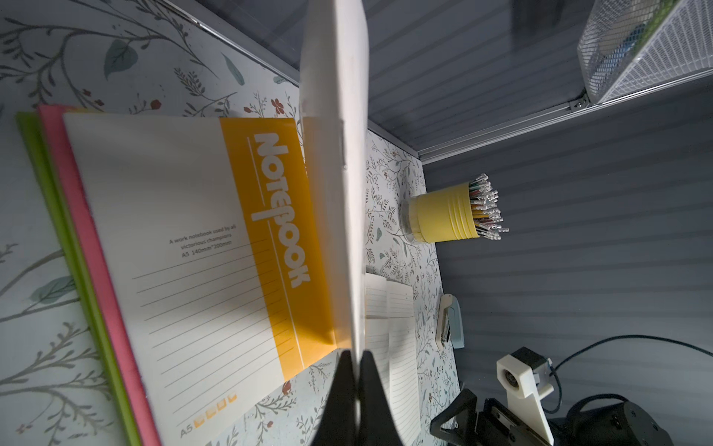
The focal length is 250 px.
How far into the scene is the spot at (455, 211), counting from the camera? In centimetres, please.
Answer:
51.3cm
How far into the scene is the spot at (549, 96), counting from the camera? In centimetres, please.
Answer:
61.0cm
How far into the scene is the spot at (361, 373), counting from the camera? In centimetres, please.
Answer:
8.1cm
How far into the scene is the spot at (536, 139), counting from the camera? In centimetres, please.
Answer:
71.9cm
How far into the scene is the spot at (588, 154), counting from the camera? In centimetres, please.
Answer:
66.0cm
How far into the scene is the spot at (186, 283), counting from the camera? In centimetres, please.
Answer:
16.3cm
